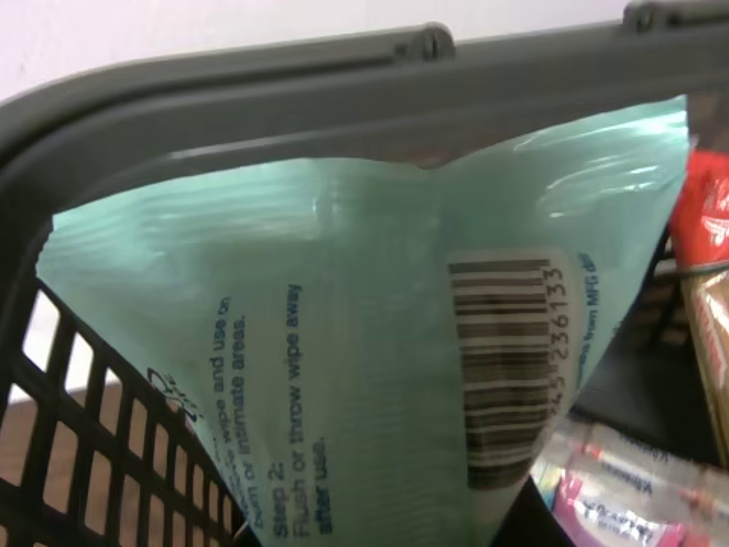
Let me check the distance from the point at 157,111 to the point at 556,113.
A) 51cm
B) 23cm
C) 34cm
D) 16cm
D)
From the camera's point of view, is the point at 726,303 more than 10cm away?
A) No
B) Yes
B)
camera to the point at 157,111 distance pls
A) 34cm
B) 16cm
B)
Camera distance of the point at 556,113?
A) 14cm
B) 10cm
C) 21cm
C)
how far apart the point at 108,134 and the point at 541,119
A) 7cm
B) 16cm
C) 11cm
D) 24cm
B)
